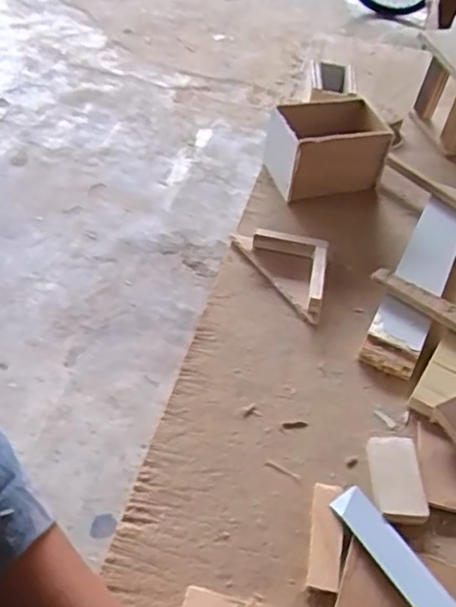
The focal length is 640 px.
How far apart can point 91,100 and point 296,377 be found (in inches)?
77.78

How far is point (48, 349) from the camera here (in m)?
1.490

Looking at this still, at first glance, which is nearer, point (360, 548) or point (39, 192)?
point (360, 548)

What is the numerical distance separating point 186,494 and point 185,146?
1.750 metres

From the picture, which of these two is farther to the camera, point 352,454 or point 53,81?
point 53,81

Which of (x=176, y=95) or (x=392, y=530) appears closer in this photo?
(x=392, y=530)

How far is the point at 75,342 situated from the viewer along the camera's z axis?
1.499 m

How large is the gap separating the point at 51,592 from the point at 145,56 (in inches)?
98.15

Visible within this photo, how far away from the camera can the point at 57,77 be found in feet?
7.461

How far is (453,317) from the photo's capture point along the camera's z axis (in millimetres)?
544

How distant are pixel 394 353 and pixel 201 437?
7.00 inches

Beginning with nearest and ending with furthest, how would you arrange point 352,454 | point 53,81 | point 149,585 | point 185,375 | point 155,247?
point 149,585
point 352,454
point 185,375
point 155,247
point 53,81

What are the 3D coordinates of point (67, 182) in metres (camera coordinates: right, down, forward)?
(-0.470, -0.353, 1.885)

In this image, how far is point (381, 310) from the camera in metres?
0.558

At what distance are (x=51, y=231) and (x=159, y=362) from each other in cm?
53.4

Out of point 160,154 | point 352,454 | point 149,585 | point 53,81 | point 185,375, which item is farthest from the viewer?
point 53,81

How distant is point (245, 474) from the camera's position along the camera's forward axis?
0.453m

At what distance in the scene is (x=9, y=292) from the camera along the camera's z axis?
1.608m

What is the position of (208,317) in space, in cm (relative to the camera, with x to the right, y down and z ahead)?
(-1.7, 1.2, 55.7)

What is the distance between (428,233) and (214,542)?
0.396 meters

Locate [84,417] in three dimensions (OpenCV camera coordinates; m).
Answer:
(-0.310, 0.247, 1.380)

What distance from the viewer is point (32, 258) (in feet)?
5.355

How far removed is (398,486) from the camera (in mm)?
433
